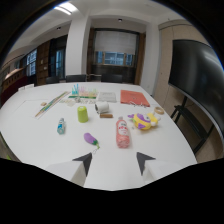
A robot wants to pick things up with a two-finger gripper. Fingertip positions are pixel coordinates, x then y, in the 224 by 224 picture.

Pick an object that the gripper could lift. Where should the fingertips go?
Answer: [[76, 113], [88, 111]]

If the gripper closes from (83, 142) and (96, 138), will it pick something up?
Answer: Yes

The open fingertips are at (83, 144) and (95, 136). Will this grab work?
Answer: Yes

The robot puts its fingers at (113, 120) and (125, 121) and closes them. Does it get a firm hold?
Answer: No

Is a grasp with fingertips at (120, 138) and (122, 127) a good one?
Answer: No

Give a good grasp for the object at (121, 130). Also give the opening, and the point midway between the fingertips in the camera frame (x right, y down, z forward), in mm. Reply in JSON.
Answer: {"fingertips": [[114, 132], [128, 132]], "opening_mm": 77, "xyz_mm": [49, 103, 445]}

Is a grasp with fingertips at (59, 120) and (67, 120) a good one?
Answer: No

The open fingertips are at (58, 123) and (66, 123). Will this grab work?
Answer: Yes

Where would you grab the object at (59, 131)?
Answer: [[56, 128], [68, 125]]

